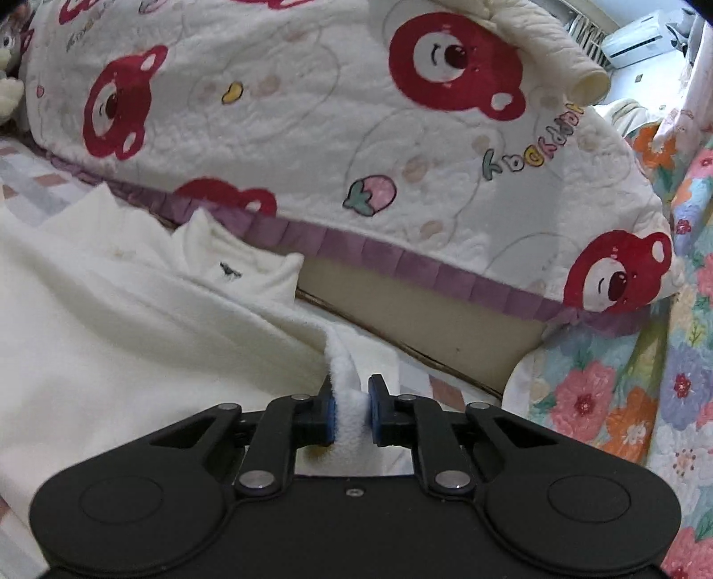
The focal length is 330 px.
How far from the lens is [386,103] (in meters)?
0.41

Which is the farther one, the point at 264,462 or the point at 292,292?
the point at 292,292

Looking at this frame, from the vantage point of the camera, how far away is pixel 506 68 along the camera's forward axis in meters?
0.38

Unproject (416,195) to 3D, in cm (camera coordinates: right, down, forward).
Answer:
(9.5, -16.9, 46.1)

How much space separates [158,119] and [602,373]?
0.91 metres

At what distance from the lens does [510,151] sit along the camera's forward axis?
42.2cm

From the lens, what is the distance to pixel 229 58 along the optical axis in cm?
39.1

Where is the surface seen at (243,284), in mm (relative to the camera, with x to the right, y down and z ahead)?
(-140, -32, 410)

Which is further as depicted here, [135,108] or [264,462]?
[135,108]

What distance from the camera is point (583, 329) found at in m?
0.47

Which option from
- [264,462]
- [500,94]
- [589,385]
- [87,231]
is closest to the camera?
[264,462]

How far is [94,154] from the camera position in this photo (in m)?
0.46

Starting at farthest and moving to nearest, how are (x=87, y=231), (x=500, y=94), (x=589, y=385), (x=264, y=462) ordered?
1. (x=589, y=385)
2. (x=500, y=94)
3. (x=87, y=231)
4. (x=264, y=462)

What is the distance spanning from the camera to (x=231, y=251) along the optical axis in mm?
472

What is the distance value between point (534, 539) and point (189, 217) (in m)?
0.57

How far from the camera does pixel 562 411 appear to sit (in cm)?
50.0

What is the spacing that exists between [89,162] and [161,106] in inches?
8.32

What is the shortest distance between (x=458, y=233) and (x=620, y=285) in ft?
1.01

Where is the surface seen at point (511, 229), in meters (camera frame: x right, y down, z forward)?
(0.244, -0.123, 0.454)

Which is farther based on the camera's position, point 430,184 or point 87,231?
point 430,184

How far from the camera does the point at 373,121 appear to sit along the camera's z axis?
425mm

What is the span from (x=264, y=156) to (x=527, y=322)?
0.50m

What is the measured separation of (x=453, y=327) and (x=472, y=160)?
0.27 metres
